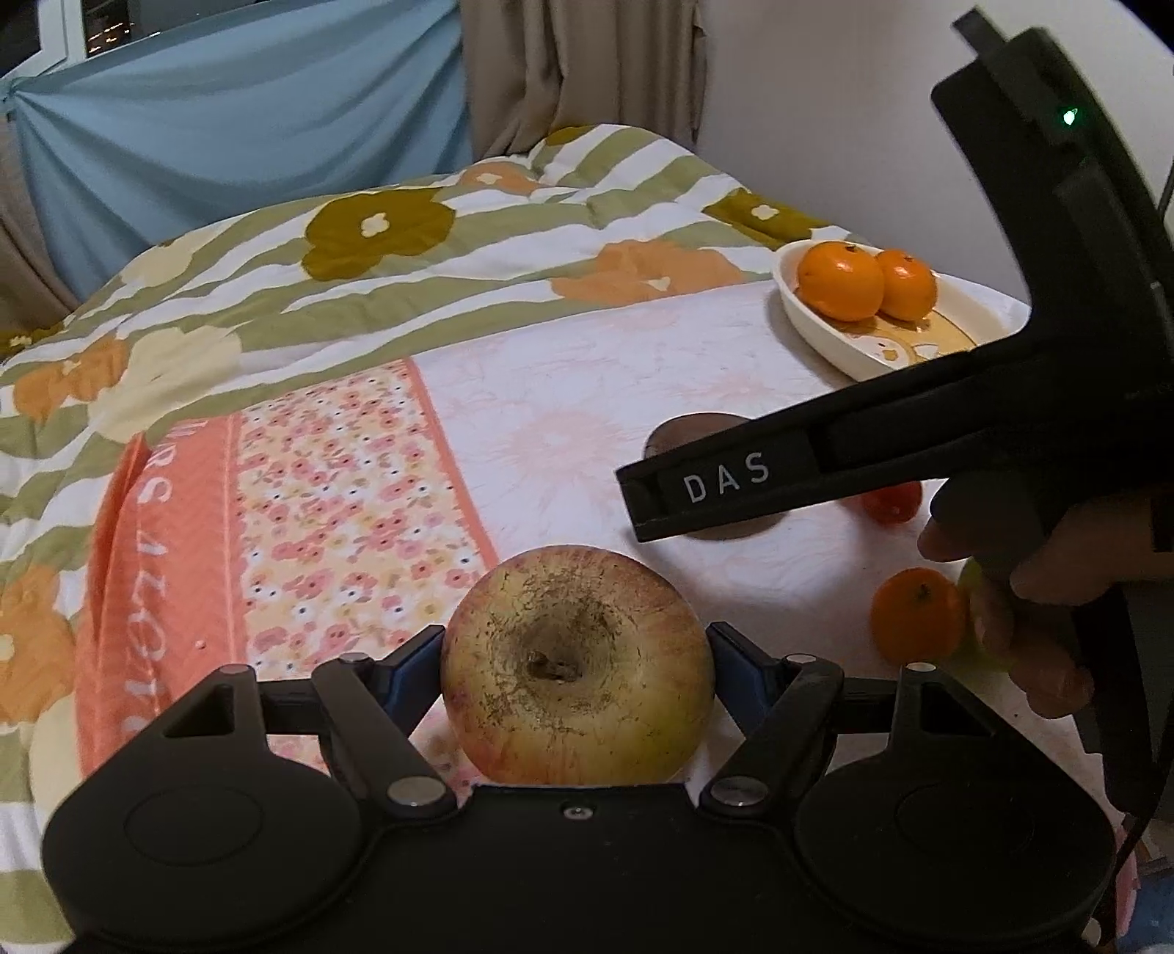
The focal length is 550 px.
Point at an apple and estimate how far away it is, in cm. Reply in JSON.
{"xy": [577, 667], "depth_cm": 12.2}
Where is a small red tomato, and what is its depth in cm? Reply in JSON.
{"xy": [890, 505], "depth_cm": 21.4}
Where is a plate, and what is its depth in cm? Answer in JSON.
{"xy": [894, 343], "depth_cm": 31.9}
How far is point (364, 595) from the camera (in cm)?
20.0
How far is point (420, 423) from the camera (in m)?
0.261
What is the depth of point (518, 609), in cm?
12.7
